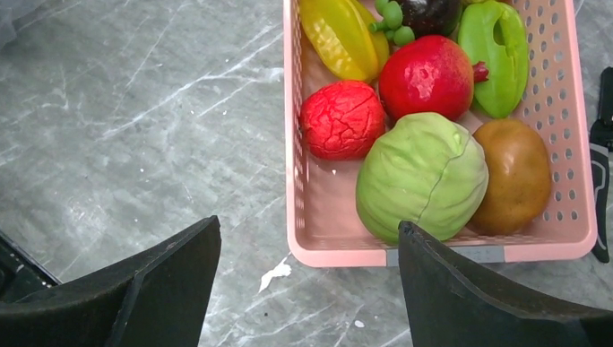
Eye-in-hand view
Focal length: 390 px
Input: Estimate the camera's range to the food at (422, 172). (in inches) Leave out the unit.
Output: 9.4
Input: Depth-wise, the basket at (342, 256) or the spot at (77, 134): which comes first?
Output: basket at (342, 256)
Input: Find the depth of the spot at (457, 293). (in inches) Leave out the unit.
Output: 3.2
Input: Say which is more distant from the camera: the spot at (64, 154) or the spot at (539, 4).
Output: spot at (64, 154)
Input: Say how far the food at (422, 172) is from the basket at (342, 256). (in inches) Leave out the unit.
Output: 3.0
